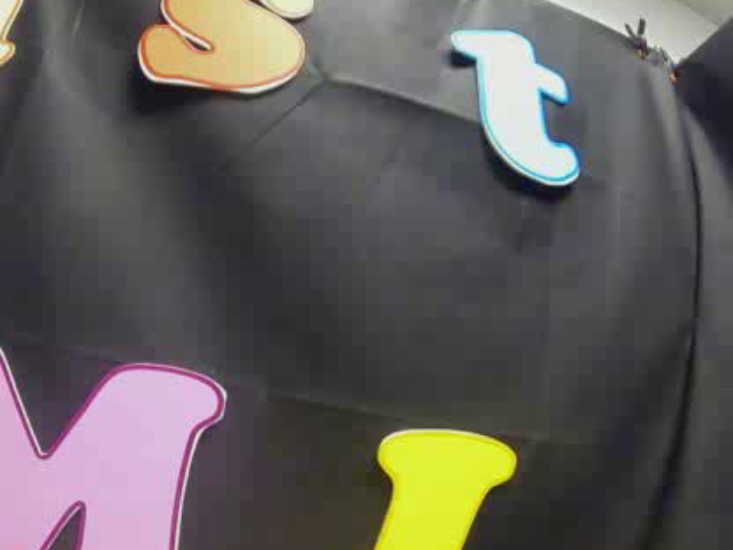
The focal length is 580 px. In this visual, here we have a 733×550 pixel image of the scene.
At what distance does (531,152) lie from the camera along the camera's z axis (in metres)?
0.65

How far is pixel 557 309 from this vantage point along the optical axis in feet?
1.99

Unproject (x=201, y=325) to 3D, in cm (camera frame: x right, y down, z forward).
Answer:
(-15.2, 5.2, 50.8)

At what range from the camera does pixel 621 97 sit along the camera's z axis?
741mm

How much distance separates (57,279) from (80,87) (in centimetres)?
25.1

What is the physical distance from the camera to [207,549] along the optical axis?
470 mm

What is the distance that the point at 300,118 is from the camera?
1.909 feet

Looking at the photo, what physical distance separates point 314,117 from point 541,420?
0.43 m

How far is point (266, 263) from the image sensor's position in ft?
1.76

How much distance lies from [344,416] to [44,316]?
1.007 ft

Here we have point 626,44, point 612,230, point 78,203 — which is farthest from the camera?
point 626,44

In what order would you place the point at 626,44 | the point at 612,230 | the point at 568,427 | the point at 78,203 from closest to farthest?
the point at 78,203
the point at 568,427
the point at 612,230
the point at 626,44

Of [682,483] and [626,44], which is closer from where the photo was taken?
[682,483]

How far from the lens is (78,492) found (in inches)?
17.45

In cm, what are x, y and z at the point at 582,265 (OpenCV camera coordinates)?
(25.6, -2.0, 63.6)

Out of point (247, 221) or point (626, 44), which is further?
point (626, 44)

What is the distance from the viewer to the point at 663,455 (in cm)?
60.9

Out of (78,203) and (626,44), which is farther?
(626,44)

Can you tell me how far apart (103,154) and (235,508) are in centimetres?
42.3

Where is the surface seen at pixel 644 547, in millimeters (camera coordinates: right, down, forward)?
(380, 354, 579)

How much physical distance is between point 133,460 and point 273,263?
0.825 ft

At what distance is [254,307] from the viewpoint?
525 millimetres

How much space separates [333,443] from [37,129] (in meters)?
0.47
